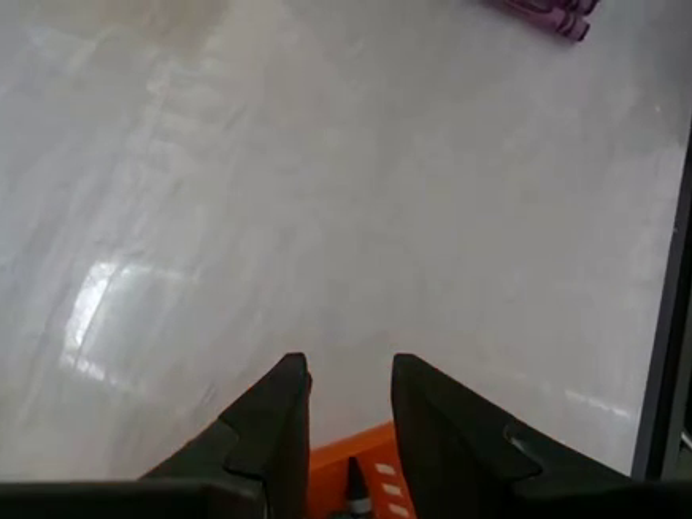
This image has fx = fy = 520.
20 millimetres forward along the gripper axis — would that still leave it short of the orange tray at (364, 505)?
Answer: yes
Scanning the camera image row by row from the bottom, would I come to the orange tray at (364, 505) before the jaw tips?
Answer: yes
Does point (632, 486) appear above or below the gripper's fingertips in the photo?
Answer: below
